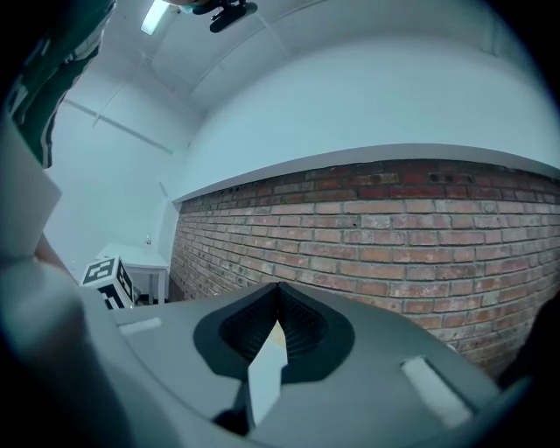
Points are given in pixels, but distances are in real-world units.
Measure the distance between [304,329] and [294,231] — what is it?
0.529 meters

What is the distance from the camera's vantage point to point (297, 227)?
23.43 inches

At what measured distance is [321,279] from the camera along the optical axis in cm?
48.5

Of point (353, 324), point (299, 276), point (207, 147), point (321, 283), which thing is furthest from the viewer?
point (207, 147)

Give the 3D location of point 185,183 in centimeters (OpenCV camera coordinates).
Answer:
(-101.6, -40.7, 123.4)

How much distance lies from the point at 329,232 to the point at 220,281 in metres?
0.750

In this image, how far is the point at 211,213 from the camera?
1.033 metres

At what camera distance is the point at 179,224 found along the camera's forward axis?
1.446 meters

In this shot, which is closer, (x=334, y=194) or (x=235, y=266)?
(x=334, y=194)

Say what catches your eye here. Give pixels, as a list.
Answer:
- brick wall (421, 227)

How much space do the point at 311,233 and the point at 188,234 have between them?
49.78 inches

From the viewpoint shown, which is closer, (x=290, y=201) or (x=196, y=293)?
(x=290, y=201)

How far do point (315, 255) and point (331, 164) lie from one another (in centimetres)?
38.3

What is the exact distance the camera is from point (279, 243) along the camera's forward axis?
2.053 feet

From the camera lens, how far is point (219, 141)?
1011mm

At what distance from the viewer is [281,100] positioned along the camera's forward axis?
690mm

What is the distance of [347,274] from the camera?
0.440 m

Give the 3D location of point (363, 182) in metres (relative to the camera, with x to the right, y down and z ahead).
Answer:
(0.344, -0.158, 0.480)
